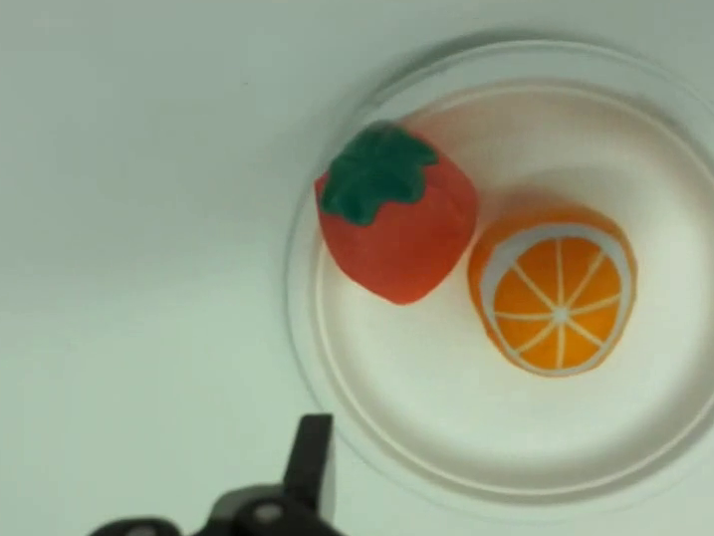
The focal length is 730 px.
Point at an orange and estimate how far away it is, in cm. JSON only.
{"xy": [559, 307], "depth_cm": 22.7}
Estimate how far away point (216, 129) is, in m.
0.277
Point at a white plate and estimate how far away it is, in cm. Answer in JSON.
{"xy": [692, 296], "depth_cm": 26.1}
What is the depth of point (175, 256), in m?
0.300
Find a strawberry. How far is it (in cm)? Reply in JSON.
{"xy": [403, 232], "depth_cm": 22.8}
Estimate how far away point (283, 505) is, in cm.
11.7
